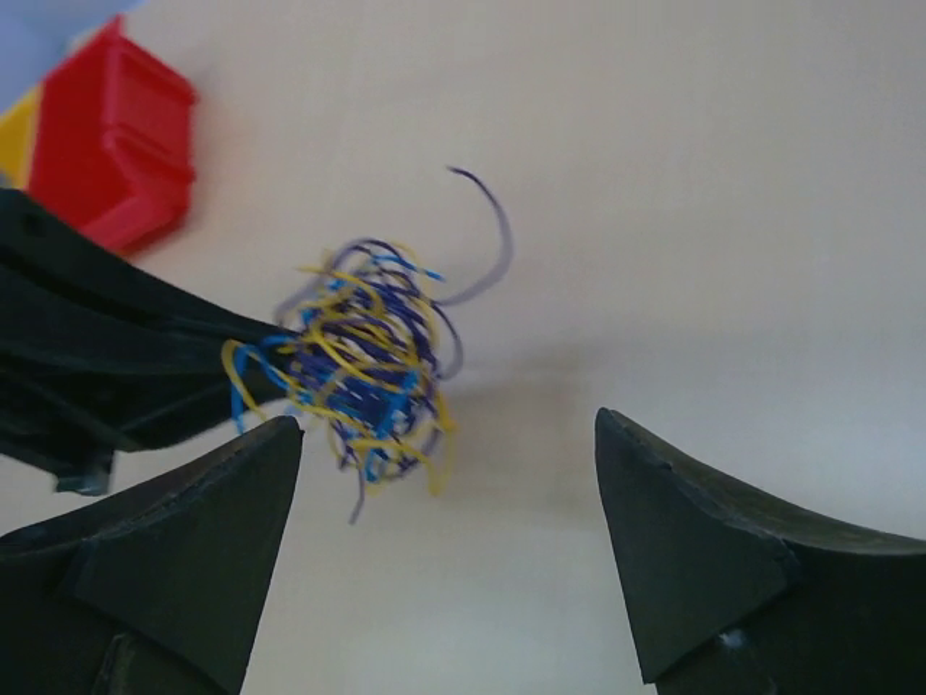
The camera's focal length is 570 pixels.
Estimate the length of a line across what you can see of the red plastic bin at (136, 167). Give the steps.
Real span ≈ 14.1 cm
Edges: (39, 123), (189, 145)
Apparent span = √((189 - 39)² + (145 - 123)²) = 152 px
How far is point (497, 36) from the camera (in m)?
0.374
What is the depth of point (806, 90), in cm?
27.0
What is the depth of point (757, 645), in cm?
6.7
